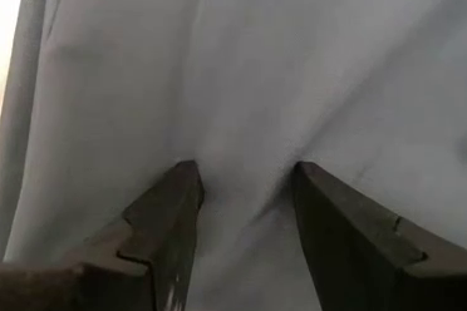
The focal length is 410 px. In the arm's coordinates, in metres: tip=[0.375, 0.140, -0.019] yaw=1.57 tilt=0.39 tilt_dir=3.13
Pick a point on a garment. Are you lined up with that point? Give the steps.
Garment: pixel (244, 168)
Going straight down, the gripper lands at: (243, 182)
Offset right in the picture ≈ 0.000 m
Offset up in the picture ≈ 0.004 m
Picture right, in the arm's axes = (cos(yaw), sin(yaw)) = (cos(1.57), sin(1.57)) = (0.001, 1.000)
Picture up, in the arm's axes = (-sin(yaw), cos(yaw)) = (-1.000, 0.001)
Move = offset right · picture right + offset up · picture up = 0.000 · (0.001, 1.000) + 0.004 · (-1.000, 0.001) = (-0.004, 0.000) m
Goal = tip + move = (0.375, 0.140) + (-0.004, 0.000) = (0.371, 0.140) m
Distance to move = √((-0.004)² + 0.000²) = 0.004 m
Lined up (within 0.02 m)? 0.004 < 0.02, so yes
